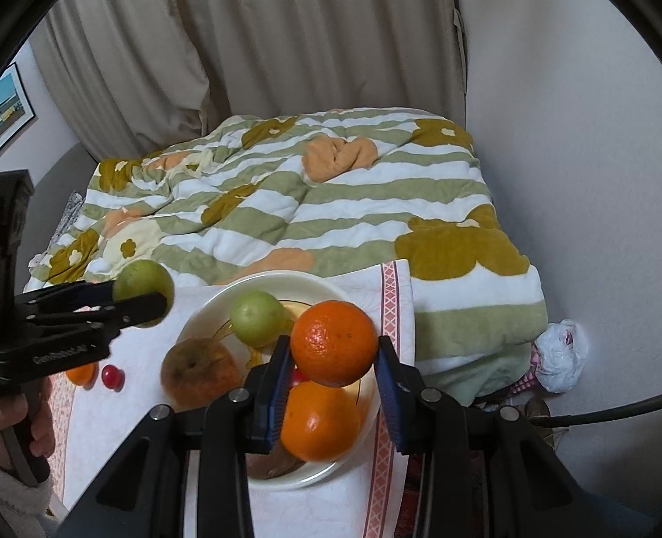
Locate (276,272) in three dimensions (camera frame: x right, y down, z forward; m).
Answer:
(-0.054, 0.003, 0.263)

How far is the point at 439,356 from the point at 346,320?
1.061ft

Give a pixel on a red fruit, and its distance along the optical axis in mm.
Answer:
(113, 377), 235 mm

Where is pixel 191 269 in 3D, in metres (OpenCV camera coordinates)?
(-0.309, -0.001, 0.541)

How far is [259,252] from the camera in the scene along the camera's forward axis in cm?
58.4

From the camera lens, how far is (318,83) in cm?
102.0

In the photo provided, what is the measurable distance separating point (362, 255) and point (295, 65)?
1043mm

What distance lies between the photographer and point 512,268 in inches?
13.31

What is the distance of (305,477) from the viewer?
149 millimetres

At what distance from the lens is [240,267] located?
1.863 feet

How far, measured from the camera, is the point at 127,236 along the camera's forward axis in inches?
27.58

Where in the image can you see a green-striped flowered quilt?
(331, 224)

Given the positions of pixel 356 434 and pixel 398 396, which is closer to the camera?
pixel 398 396

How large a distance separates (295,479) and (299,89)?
1.353 meters

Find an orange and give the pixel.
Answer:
(334, 343)

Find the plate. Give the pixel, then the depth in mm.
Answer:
[261, 281], 263 mm

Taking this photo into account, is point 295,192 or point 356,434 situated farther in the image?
point 295,192

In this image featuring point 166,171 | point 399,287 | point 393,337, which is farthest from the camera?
point 166,171

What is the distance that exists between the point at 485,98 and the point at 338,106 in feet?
2.200

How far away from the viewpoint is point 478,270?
0.350 metres

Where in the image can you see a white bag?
[561,355]

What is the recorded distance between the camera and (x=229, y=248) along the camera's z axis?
0.568 metres
